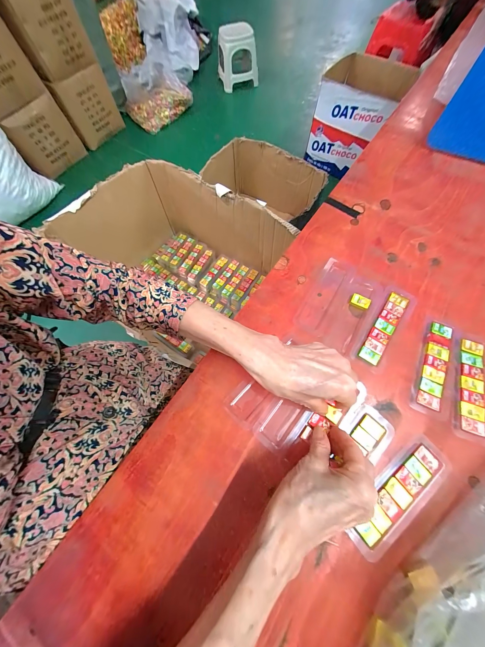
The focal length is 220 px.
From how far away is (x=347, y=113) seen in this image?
1.253 metres

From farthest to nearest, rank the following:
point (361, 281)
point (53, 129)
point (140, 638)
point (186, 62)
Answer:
point (186, 62), point (53, 129), point (361, 281), point (140, 638)

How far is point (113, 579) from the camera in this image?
0.735 feet

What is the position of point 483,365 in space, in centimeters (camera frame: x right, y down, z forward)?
(31.6, 5.5, 28.5)

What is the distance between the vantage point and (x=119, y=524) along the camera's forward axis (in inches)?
9.43

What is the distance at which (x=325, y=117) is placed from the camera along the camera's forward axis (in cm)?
135.1

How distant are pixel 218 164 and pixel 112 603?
5.027 feet

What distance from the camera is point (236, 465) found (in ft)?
0.844

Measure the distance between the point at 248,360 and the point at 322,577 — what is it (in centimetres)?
23.3

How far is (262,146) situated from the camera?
1132 millimetres

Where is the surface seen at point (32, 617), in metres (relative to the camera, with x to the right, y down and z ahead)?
(-0.210, 0.294, 0.218)

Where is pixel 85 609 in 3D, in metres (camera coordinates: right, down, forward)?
(-0.156, 0.285, 0.216)

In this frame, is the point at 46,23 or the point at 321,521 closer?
the point at 321,521

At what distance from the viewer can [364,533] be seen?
22.5cm

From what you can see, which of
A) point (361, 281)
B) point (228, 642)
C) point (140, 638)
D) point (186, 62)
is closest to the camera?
point (228, 642)

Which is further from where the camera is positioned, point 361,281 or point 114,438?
point 361,281

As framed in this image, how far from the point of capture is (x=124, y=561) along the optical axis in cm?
22.9

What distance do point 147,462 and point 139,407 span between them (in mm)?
78

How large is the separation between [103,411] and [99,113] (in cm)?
219.8

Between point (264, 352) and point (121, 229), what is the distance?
0.666 metres

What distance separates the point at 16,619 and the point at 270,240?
691mm

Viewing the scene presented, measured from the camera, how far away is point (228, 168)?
1.220 metres

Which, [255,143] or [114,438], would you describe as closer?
[114,438]
